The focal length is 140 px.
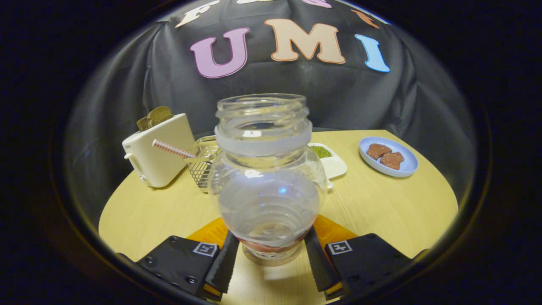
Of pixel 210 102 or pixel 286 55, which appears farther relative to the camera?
pixel 210 102

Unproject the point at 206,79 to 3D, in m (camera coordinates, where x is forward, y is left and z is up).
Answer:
(0.504, 0.328, 0.432)

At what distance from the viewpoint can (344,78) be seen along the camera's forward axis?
46.9 cm

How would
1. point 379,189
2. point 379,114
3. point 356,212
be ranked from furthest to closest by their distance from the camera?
point 379,114 > point 379,189 > point 356,212

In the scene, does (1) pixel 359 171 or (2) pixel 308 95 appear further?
(2) pixel 308 95

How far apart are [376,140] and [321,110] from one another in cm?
30.0

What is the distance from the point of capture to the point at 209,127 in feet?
2.122

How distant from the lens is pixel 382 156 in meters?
0.310

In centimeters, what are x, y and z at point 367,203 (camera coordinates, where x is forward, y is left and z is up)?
(20.7, -17.7, -9.9)

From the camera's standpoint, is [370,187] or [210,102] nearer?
[370,187]

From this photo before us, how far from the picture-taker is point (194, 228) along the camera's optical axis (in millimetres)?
185

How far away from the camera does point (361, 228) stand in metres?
0.162

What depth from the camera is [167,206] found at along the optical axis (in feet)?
0.745

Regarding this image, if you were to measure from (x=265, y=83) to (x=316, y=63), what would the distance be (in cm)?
25.5

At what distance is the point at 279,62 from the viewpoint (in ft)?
1.481

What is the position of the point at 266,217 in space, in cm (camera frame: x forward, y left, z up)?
(7.0, 0.4, -3.8)

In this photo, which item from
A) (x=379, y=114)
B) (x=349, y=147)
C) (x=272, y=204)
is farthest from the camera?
(x=379, y=114)

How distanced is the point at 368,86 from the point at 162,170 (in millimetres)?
881

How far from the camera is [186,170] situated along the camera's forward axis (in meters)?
0.367

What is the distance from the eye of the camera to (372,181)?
258 mm

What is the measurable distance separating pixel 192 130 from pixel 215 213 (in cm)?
61.8

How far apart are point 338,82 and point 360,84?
4.79 inches

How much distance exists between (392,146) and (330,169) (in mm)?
276
